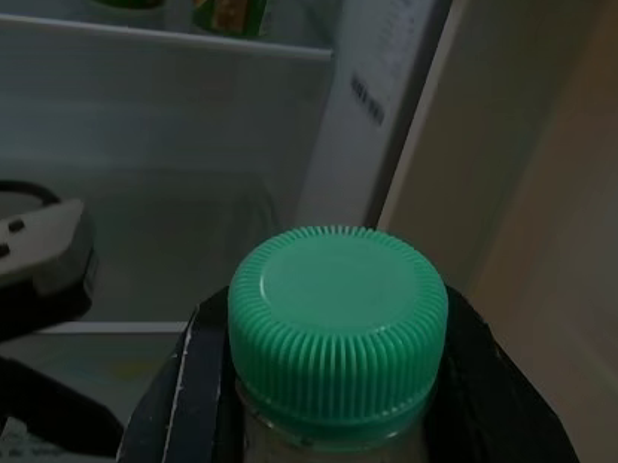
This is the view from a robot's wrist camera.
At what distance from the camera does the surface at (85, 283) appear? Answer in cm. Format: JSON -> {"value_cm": 20.8}
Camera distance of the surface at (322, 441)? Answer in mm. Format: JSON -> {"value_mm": 71}
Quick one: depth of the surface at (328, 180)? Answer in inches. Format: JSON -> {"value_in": 17.7}
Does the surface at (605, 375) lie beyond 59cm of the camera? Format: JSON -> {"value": false}
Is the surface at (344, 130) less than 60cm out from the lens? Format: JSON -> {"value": true}
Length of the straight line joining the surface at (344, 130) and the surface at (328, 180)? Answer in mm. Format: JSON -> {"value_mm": 45}
